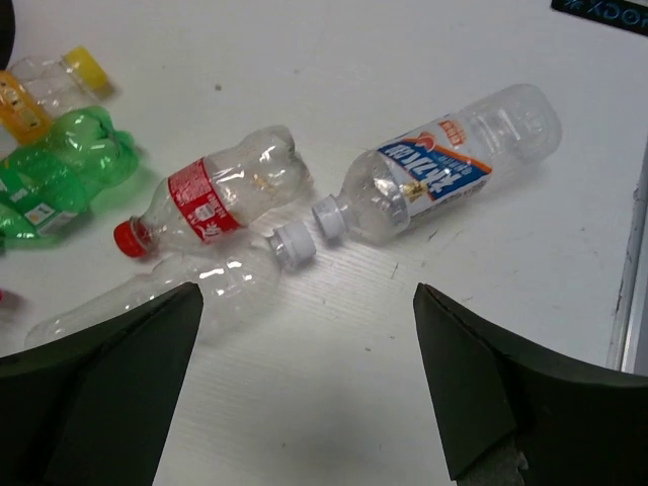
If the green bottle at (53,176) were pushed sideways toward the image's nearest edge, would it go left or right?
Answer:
Left
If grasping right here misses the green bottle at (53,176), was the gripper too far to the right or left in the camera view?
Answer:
Right
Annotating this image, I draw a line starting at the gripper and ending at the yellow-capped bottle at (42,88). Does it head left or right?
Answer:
Left
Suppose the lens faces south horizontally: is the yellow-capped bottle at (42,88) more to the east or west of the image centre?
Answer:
East
